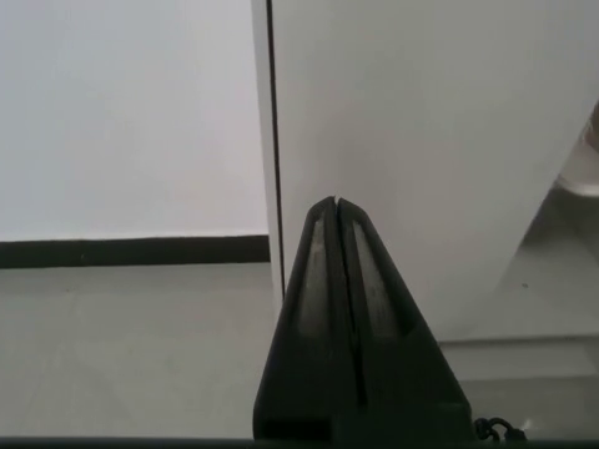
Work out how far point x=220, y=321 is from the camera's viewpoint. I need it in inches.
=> Roughly 29.4 inches.
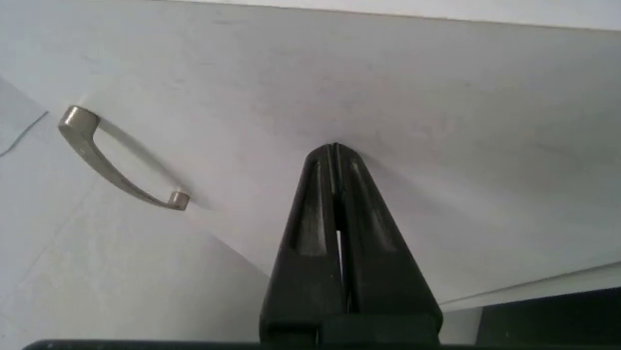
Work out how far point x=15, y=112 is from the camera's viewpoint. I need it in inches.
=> Roughly 48.6 inches.
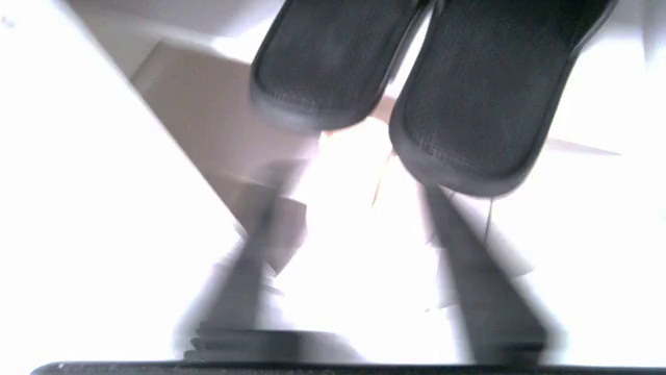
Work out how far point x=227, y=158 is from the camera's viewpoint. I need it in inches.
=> Roughly 17.5 inches.
